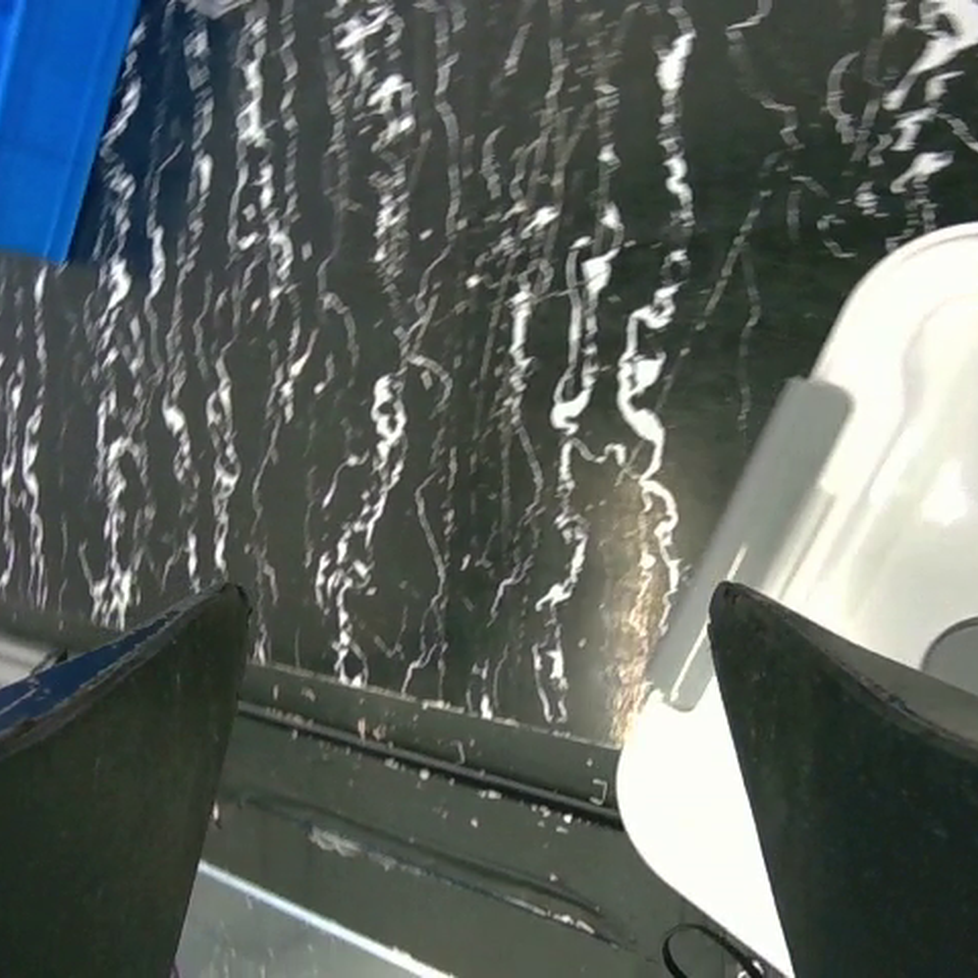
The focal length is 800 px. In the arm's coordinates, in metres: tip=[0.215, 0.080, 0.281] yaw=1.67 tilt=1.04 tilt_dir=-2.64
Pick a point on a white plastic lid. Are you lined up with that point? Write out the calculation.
White plastic lid: pixel (942, 479)
Where the gripper would land if lowered vertically: (802, 558)
Error right in the picture ≈ 0.069 m
Error up in the picture ≈ 0.026 m
Picture right, in the arm's axes = (cos(yaw), sin(yaw)) = (cos(1.67), sin(1.67)) = (-0.099, 0.995)
Picture up, in the arm's axes = (-sin(yaw), cos(yaw)) = (-0.995, -0.099)
Move = error right × picture right + error up × picture up = 0.069 × (-0.099, 0.995) + 0.026 × (-0.995, -0.099) = (-0.033, 0.066) m
New position = tip + move = (0.215, 0.080) + (-0.033, 0.066) = (0.182, 0.146) m
Distance to move = √((-0.033)² + 0.066²) = 0.074 m
Lined up (within 0.02 m)? 0.074 ≥ 0.02, so no
